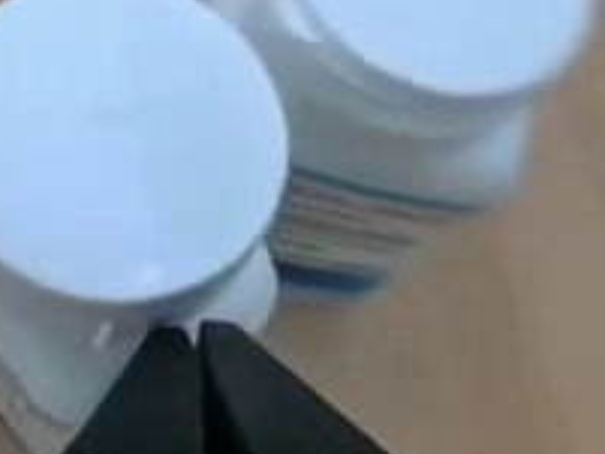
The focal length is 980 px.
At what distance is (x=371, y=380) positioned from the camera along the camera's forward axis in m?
0.192

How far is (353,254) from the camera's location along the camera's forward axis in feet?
0.529

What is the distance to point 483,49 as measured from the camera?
121 mm

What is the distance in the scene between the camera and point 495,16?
0.404 feet

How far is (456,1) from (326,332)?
0.085 m

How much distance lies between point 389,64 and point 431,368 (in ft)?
0.302

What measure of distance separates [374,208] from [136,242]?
0.051 metres

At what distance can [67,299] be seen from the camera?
9.7cm

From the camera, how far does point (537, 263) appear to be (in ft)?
0.689

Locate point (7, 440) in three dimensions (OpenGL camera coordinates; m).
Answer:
(-0.052, -0.038, -0.167)

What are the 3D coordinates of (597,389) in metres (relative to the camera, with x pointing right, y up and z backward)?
(0.055, -0.031, -0.204)

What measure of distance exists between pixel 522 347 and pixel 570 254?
0.077ft

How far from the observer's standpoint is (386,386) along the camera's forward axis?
0.630 ft

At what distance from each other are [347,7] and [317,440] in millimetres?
58

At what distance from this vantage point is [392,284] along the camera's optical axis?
192 millimetres

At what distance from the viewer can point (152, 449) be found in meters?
0.074

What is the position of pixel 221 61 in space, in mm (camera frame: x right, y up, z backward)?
(-9, 19, -111)
